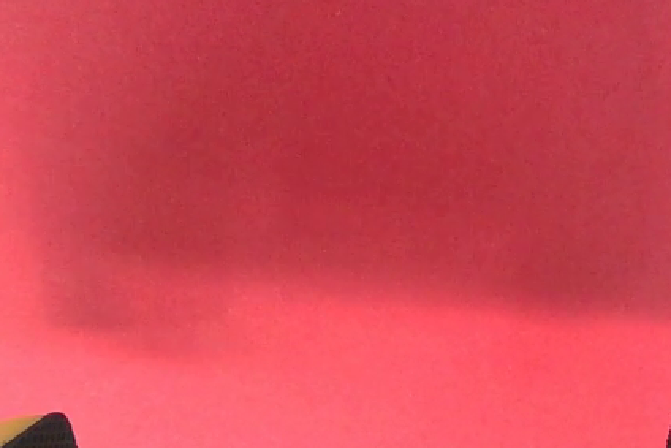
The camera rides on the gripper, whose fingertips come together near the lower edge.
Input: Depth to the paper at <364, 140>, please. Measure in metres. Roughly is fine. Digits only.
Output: 0.11
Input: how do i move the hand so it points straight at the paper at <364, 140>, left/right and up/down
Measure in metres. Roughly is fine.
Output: left: 0.00 / up: 0.04
